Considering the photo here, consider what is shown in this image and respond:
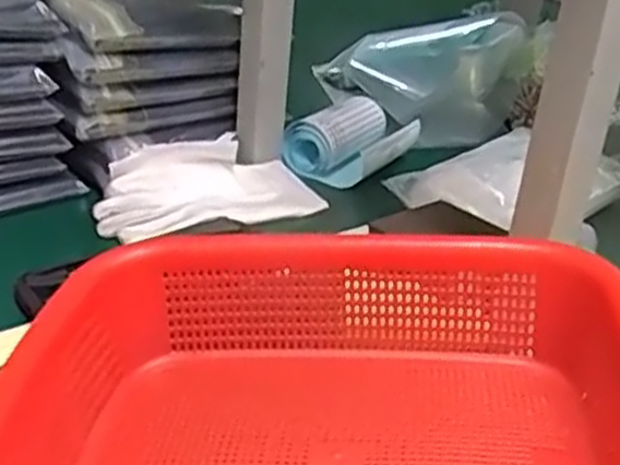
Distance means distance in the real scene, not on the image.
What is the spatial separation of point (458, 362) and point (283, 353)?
10.1 cm

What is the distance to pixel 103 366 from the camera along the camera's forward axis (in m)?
0.462

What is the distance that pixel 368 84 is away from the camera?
92.5 cm

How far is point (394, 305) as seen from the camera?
479 mm

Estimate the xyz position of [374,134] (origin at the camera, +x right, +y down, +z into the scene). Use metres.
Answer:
(0.060, -0.090, 0.779)

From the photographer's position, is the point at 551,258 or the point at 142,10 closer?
the point at 551,258

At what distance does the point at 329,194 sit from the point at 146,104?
176mm

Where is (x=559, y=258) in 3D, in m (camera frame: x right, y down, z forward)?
(0.130, 0.013, 0.439)

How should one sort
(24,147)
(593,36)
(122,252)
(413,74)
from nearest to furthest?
(593,36), (122,252), (24,147), (413,74)

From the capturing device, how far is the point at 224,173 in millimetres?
721

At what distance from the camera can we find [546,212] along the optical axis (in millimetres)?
489

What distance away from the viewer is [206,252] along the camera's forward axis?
48.5 cm

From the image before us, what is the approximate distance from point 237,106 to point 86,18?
145 millimetres

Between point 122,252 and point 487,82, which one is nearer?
point 122,252

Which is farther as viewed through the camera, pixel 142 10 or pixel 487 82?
pixel 487 82

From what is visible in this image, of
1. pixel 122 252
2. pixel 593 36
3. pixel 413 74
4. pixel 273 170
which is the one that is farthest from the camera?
pixel 413 74

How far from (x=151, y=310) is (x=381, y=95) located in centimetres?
51.9

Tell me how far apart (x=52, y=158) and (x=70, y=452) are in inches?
12.36

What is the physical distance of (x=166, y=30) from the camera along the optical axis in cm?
67.1

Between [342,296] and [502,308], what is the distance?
90mm

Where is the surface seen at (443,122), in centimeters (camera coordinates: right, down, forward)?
(13.7, -11.3, 86.7)

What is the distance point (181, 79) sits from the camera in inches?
27.29

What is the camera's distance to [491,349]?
1.568ft
